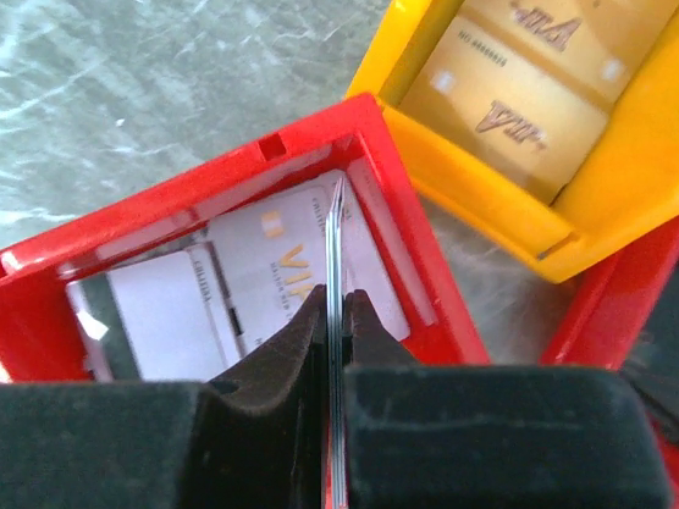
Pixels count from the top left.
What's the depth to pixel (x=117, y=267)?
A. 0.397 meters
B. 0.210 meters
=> B
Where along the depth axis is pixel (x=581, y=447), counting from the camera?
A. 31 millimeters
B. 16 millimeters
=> A
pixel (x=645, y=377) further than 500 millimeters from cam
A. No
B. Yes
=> A
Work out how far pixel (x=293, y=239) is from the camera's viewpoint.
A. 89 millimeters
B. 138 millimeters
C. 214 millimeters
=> C
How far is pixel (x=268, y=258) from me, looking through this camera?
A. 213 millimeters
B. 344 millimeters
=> A
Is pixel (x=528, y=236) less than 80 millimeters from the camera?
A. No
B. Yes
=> A
